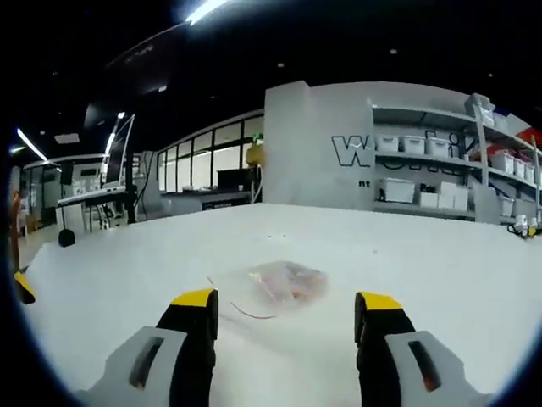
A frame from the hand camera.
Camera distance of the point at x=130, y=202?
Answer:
1.8 feet
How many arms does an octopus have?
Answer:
Eight arms
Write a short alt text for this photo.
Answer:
A robot gripper with yellow-tipped fingers reaches over a white table toward a small clear, reddish item.
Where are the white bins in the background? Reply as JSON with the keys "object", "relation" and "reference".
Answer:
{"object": "white bins", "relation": "on", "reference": "shelves"}
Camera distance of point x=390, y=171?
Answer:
7.0 feet
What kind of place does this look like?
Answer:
An office or workshop room
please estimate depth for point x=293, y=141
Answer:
8.7 feet
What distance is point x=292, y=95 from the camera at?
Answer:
8.3 feet
